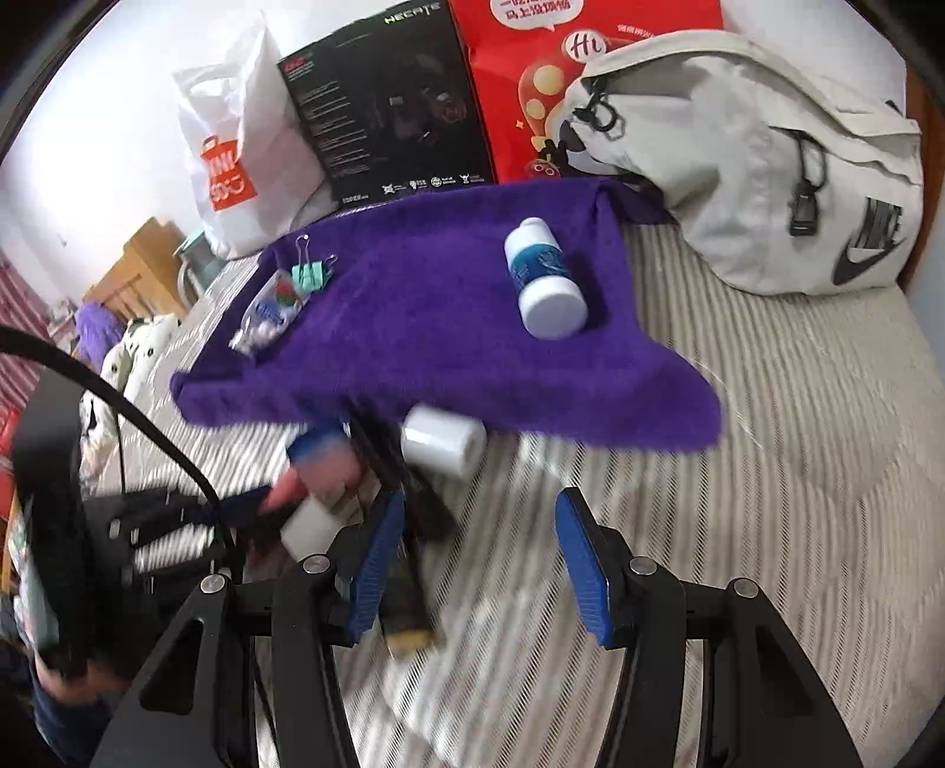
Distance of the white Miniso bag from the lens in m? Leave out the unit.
0.266
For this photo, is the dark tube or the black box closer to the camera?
dark tube
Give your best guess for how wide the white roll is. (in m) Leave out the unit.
0.040
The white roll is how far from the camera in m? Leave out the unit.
0.162
